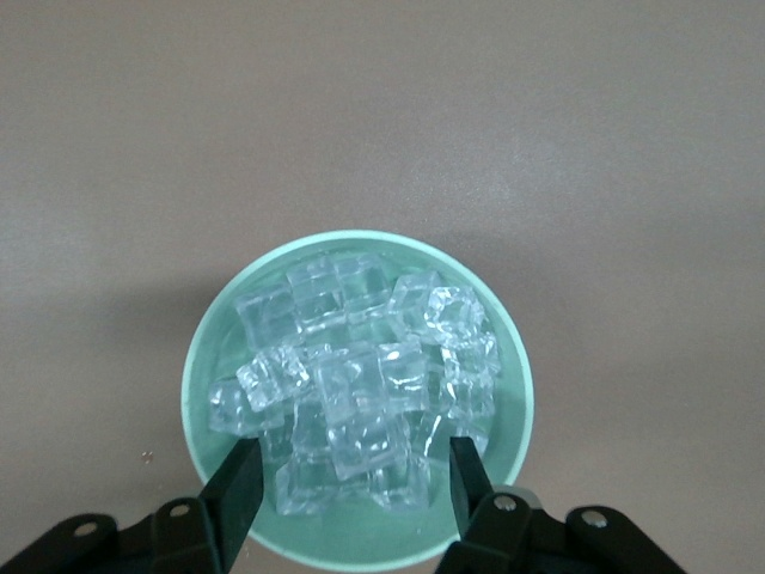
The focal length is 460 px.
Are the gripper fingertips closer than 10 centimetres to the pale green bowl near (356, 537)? Yep
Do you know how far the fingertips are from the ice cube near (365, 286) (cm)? 6.6
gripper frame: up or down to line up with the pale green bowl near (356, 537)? down
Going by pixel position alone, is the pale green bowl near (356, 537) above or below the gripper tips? Below
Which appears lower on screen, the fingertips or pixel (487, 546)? Pixel (487, 546)
